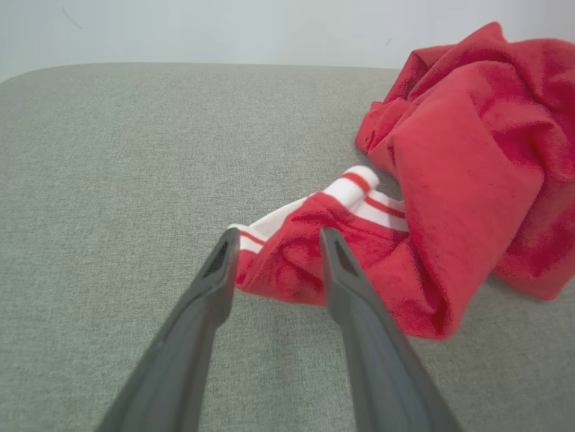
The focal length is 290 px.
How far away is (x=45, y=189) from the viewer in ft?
0.619

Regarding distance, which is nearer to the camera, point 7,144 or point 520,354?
point 520,354

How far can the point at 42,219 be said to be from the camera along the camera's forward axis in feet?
0.570

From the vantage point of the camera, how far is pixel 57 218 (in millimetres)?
175

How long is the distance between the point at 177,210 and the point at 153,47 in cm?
45.2

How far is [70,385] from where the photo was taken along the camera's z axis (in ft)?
0.418

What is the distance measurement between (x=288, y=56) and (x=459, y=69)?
0.453 meters

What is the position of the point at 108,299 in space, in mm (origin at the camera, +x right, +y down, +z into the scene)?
(-95, 44, 149)

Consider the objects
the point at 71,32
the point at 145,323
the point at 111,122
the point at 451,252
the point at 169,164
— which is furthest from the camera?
the point at 71,32

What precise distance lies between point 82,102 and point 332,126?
0.242m

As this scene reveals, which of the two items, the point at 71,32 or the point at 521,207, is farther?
the point at 71,32

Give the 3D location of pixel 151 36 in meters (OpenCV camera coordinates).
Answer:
(-0.234, -0.309, 0.476)

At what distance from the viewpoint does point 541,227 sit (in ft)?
0.514

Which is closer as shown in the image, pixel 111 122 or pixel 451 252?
pixel 451 252

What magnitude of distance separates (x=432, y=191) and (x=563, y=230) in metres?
0.093

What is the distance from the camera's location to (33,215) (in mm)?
175

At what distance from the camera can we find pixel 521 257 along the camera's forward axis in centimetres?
17.0

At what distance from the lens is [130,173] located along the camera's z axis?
0.203 metres

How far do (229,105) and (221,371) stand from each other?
227mm

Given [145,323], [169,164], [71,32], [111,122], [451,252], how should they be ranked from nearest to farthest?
1. [451,252]
2. [145,323]
3. [169,164]
4. [111,122]
5. [71,32]

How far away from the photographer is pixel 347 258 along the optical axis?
3.66 inches

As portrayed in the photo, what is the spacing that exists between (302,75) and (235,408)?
0.345 meters

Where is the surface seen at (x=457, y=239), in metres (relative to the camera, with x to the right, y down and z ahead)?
(0.068, 0.009, 0.119)
